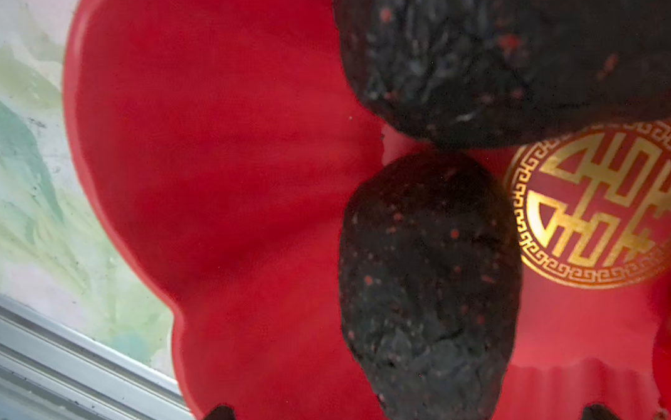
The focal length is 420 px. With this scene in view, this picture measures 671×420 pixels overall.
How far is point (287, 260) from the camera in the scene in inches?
5.29

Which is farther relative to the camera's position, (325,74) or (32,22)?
(32,22)

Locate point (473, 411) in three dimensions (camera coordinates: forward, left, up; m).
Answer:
(0.106, -0.036, -0.048)

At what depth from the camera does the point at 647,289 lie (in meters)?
0.12

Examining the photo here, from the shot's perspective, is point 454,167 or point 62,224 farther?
point 62,224

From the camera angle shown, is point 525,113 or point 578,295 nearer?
point 525,113

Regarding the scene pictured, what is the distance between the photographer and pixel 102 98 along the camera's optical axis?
0.316 feet

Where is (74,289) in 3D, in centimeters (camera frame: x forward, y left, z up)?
(21.8, 11.5, -3.2)

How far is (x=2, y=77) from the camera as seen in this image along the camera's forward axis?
0.17 meters

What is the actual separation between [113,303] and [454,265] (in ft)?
0.58

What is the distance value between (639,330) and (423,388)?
0.09 m

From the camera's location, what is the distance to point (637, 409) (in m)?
0.14

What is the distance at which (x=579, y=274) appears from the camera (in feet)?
0.42

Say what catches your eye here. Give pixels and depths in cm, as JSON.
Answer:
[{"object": "smaller avocado", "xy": [430, 299], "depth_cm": 9.0}, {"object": "red plate", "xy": [222, 115], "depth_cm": 10.9}]

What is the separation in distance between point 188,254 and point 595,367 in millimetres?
140

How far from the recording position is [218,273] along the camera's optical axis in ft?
0.41

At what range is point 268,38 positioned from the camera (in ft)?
0.33

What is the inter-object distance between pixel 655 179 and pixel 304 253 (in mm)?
106
